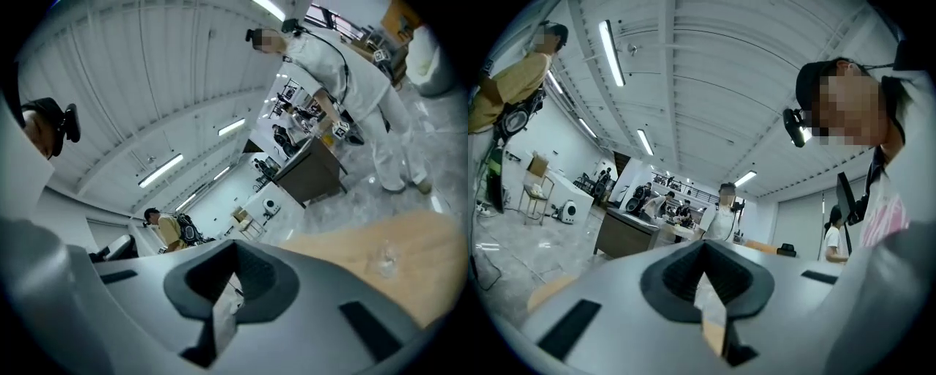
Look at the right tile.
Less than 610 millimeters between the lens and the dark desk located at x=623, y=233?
no
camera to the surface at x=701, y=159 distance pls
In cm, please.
about 321.6 centimeters
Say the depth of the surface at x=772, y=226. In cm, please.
about 313.6 centimeters
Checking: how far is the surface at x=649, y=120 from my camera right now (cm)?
about 228.6 centimeters
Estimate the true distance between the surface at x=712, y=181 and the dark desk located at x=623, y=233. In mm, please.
about 3384 millimeters
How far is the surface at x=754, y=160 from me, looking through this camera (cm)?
about 250.9 centimeters
